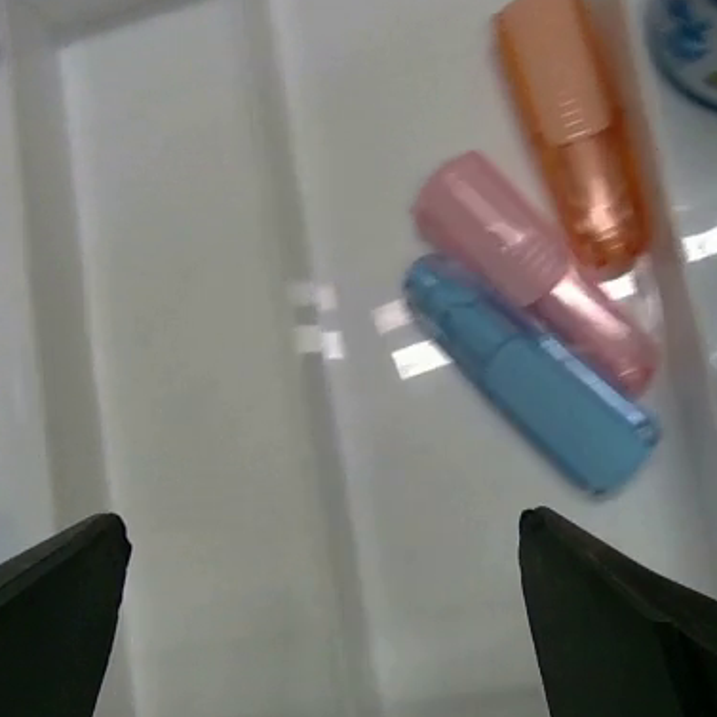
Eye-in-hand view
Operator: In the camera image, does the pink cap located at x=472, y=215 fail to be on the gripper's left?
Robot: yes
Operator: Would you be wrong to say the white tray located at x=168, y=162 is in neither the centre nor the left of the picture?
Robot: yes
